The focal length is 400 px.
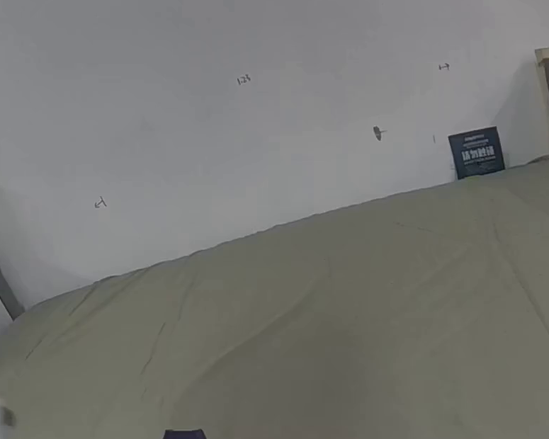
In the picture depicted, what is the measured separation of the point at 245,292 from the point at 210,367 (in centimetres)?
25.6

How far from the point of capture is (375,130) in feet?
4.154

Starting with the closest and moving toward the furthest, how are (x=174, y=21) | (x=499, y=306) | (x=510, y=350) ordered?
(x=510, y=350), (x=499, y=306), (x=174, y=21)

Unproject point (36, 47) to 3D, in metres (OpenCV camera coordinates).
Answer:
(-0.820, -0.698, 1.259)

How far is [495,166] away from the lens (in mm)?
1246

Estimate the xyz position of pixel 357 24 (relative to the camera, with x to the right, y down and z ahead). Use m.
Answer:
(0.267, -0.617, 1.183)

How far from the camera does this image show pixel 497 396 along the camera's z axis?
354 millimetres

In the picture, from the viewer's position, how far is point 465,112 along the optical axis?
3.998 ft

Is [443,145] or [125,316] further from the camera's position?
[443,145]

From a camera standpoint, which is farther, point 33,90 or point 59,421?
point 33,90

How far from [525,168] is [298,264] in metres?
0.801

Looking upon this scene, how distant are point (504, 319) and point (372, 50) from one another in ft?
3.202

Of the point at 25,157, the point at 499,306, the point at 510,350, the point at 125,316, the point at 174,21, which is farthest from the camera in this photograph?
the point at 25,157

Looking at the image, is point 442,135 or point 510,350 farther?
point 442,135

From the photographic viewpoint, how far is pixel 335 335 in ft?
1.815

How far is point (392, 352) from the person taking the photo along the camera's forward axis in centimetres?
47.8

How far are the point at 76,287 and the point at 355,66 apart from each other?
133.6cm

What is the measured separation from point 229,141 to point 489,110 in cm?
85.4

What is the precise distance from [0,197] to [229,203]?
0.978m

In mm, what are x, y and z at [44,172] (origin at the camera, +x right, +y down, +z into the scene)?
(-860, -226, 1391)

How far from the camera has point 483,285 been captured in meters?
0.560

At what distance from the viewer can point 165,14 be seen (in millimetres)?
1213

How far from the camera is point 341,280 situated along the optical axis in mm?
722
